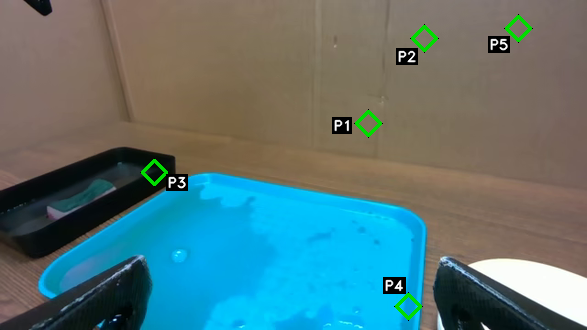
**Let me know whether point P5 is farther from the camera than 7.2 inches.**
Yes

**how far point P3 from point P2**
21 inches or so.

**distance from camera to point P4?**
It's about 12 inches away.

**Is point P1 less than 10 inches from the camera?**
No

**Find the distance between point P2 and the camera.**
21 inches, roughly.

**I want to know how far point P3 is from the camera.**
21 inches, roughly.

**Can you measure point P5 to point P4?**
approx 18 inches

